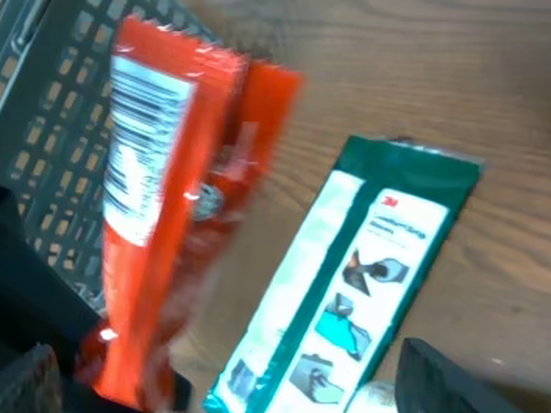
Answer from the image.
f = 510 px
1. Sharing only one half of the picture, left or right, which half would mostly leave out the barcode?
right
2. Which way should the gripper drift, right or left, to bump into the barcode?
left
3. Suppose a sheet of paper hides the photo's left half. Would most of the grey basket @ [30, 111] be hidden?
yes
